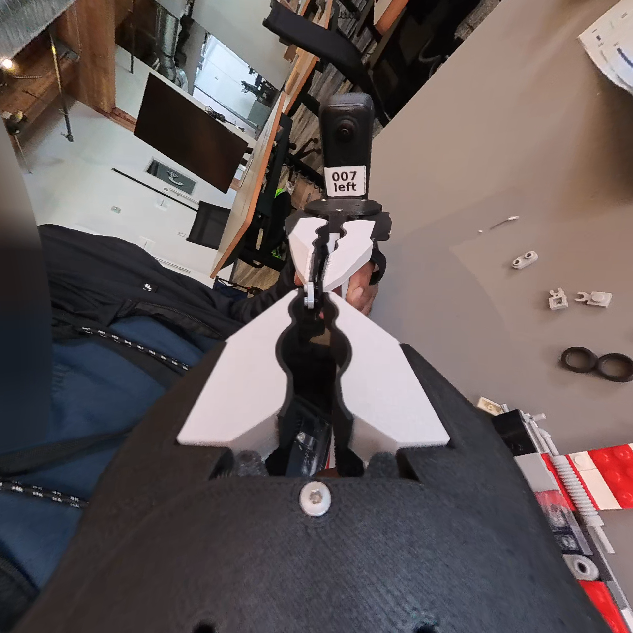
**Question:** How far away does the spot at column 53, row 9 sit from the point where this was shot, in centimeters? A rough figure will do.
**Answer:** 222

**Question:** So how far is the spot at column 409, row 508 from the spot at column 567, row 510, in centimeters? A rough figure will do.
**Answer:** 14

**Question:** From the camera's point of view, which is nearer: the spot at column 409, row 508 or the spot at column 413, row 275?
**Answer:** spot at column 409, row 508

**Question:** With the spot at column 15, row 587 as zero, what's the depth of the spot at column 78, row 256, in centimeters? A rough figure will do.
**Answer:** 16

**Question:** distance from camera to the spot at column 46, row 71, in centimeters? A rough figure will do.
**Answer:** 349

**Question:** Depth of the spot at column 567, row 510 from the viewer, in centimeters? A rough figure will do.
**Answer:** 13

